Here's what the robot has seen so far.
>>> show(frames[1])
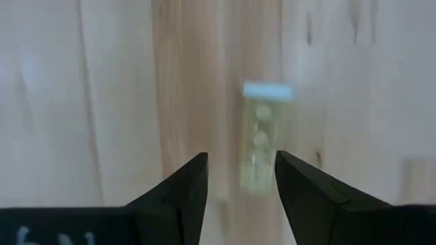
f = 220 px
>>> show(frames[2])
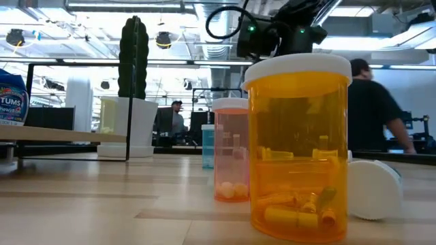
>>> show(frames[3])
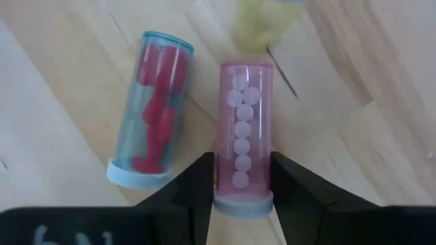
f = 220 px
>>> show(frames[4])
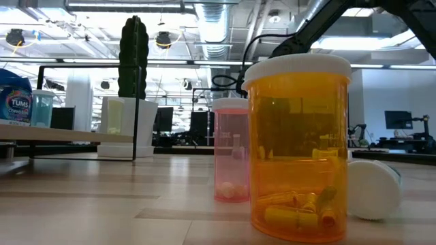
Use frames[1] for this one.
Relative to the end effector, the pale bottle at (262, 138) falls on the right.
